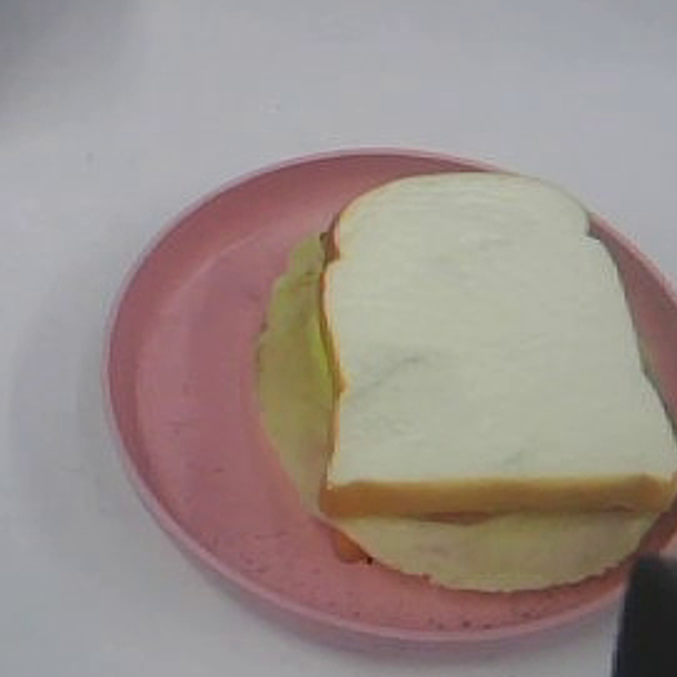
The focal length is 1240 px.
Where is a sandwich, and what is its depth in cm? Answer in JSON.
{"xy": [463, 410], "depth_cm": 39.5}
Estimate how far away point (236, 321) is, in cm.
47.3
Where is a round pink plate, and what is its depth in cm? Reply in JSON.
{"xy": [191, 311], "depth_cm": 47.4}
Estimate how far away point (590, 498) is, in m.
0.382
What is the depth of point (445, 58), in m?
0.578
